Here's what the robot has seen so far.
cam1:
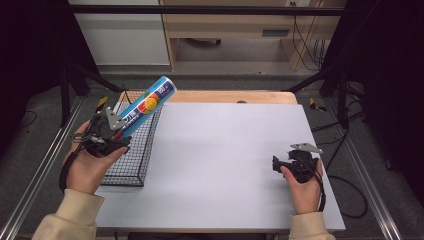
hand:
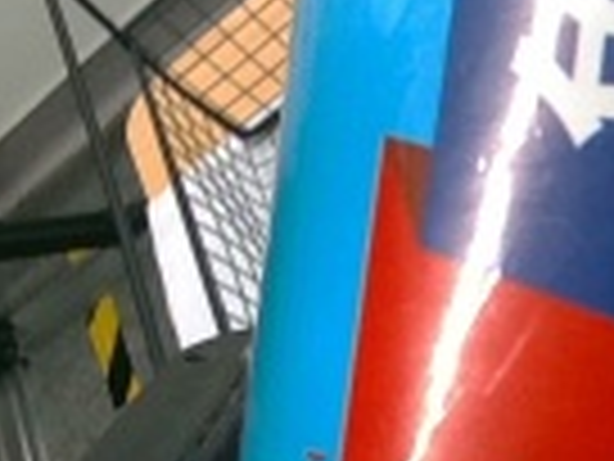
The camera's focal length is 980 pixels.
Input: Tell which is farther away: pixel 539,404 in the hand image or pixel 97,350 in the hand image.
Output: Pixel 97,350 in the hand image
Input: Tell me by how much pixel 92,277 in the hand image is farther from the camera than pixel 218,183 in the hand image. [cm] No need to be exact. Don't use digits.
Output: One hundred four centimetres
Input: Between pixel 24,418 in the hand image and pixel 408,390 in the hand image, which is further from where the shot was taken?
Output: Pixel 24,418 in the hand image
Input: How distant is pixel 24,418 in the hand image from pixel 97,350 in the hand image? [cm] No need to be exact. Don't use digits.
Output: Fourteen centimetres
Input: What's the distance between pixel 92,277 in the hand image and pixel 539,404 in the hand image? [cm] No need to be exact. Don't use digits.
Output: One hundred forty-five centimetres
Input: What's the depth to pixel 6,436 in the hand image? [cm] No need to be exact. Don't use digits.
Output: One hundred forty-two centimetres
